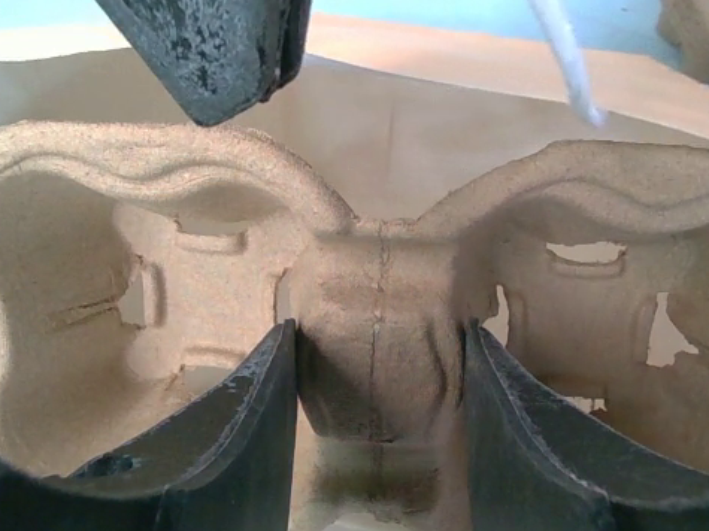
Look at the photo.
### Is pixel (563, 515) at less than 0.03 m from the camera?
No.

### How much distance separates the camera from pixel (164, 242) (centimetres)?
17.9 cm.

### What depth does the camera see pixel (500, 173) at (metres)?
0.129 m.

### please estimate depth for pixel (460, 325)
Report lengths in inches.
5.6 in.

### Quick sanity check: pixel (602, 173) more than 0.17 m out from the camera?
No.

